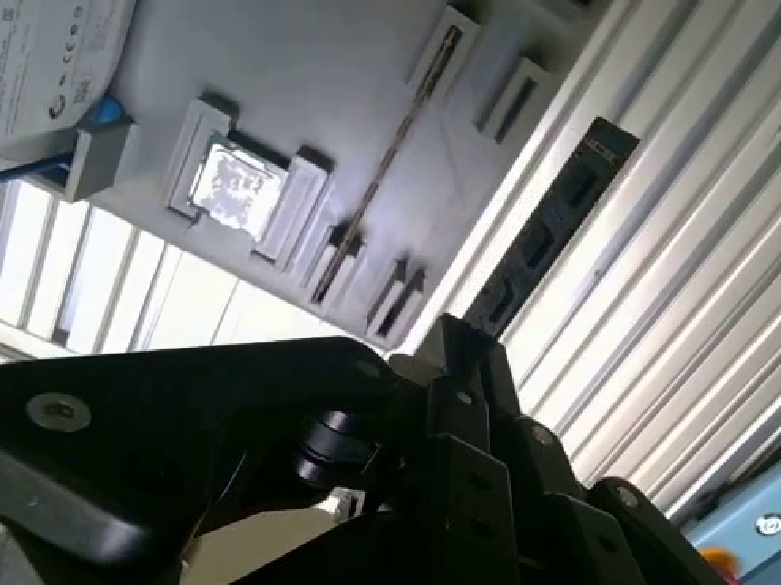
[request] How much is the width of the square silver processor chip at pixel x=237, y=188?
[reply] 3.6 centimeters
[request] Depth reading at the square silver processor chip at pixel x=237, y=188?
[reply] 28.3 centimeters
